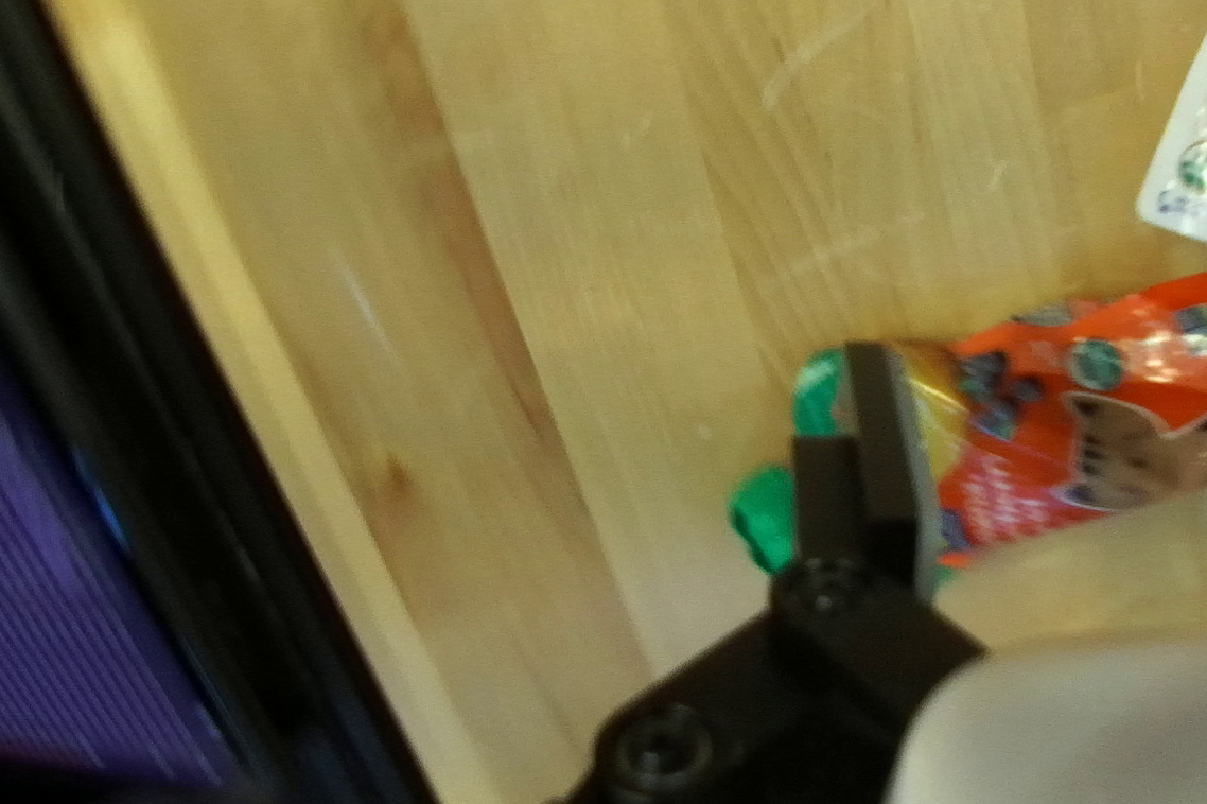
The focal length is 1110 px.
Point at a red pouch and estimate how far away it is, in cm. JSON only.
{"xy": [1135, 396], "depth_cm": 27.3}
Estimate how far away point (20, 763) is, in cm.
33.8
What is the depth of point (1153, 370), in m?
0.27
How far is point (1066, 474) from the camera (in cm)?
27.2
